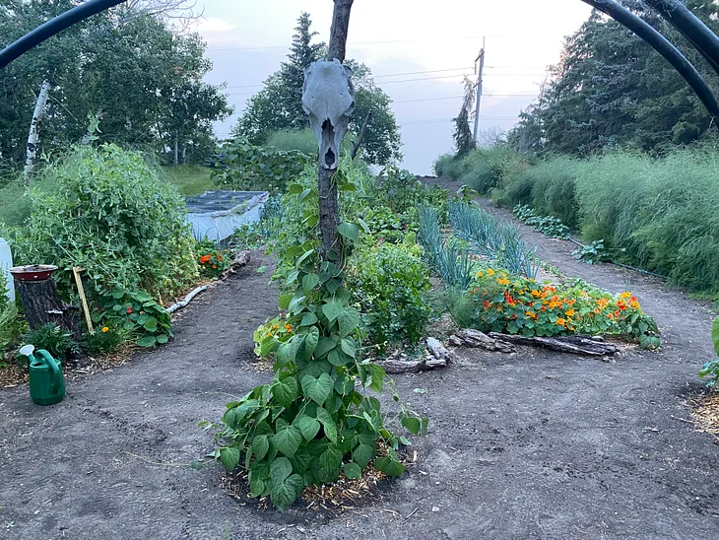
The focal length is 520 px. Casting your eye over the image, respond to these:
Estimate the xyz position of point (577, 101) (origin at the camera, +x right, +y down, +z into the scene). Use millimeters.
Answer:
(8976, -6910, 21547)

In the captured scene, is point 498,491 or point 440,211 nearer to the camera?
point 498,491

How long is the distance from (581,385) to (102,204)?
4319 millimetres

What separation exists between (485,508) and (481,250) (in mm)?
5259

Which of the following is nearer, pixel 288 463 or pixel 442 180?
pixel 288 463

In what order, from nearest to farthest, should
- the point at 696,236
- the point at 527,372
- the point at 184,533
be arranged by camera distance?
1. the point at 184,533
2. the point at 527,372
3. the point at 696,236

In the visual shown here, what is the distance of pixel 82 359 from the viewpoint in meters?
4.21

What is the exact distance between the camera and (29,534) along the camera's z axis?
2.08m

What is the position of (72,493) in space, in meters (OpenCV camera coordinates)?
(-1.30, 1.01, 2.38)

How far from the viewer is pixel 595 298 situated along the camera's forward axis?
4.84m

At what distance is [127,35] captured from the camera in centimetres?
1548

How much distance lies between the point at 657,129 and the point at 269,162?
538 inches

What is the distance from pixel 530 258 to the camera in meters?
5.55

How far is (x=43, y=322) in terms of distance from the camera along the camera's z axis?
4145 mm

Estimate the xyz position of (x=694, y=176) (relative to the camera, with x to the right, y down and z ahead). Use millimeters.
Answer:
(4951, -1374, 7730)

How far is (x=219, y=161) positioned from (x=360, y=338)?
12.7 metres

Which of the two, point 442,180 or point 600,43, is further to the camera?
point 442,180

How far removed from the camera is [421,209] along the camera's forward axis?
8.66 meters

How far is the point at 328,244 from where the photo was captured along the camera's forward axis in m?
2.28

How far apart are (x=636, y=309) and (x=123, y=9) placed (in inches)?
630

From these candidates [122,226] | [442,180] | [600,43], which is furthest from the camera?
[442,180]

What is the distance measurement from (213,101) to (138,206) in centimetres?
1775

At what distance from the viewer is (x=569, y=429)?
296 cm
